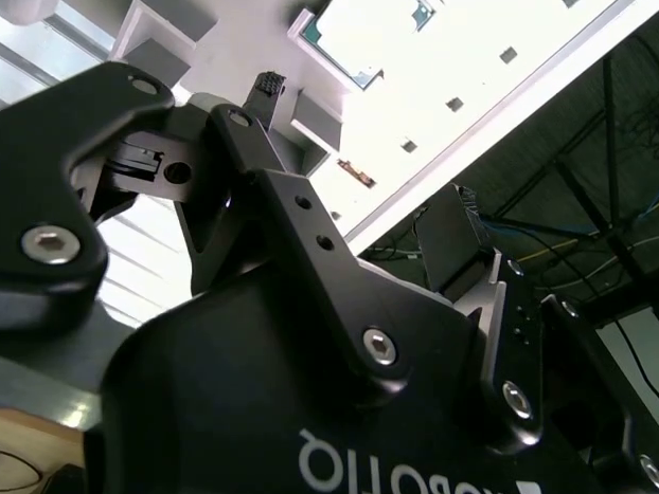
Is the camera more than 50 centimetres away from the spot at pixel (514, 31)? Answer yes or no. No.
Does the spot at pixel (579, 8) appear deeper in the image than the spot at pixel (582, 257)? Answer yes or no. No.
distance from camera to the spot at pixel (487, 85)? Answer in centimeters. It's 25.9 centimetres away.
What's the camera's distance to the spot at pixel (601, 278)? Answer in centimeters. The spot at pixel (601, 278) sits about 145.4 centimetres away.
hey which is further back, the spot at pixel (402, 111) or the spot at pixel (643, 164) I think the spot at pixel (643, 164).
Q: distance between the spot at pixel (514, 31) and the spot at pixel (487, 85)? Answer in centimeters. Roughly 3.2 centimetres in a straight line.
Can you measure the spot at pixel (582, 257) to the spot at pixel (402, 111)? Answer in centimeters. Approximately 138.1 centimetres.
